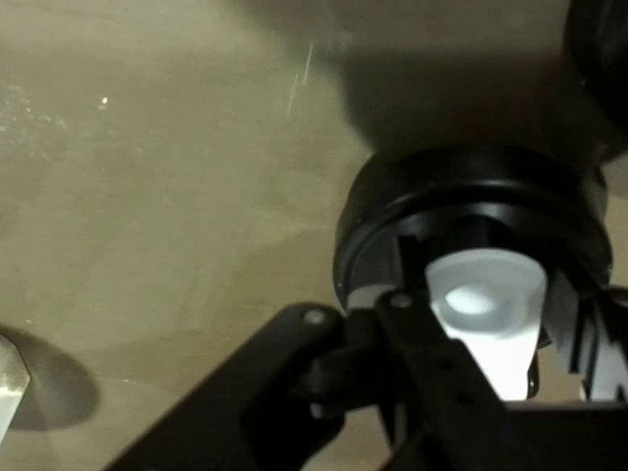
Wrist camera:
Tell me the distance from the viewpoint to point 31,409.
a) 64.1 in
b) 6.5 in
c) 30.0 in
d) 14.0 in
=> d
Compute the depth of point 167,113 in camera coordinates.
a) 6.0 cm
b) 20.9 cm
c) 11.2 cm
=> b
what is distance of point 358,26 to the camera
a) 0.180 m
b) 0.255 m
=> a
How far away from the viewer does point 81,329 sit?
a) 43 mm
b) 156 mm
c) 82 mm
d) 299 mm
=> d
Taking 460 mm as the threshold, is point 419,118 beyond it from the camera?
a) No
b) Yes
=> a
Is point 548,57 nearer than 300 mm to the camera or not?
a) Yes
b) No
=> a
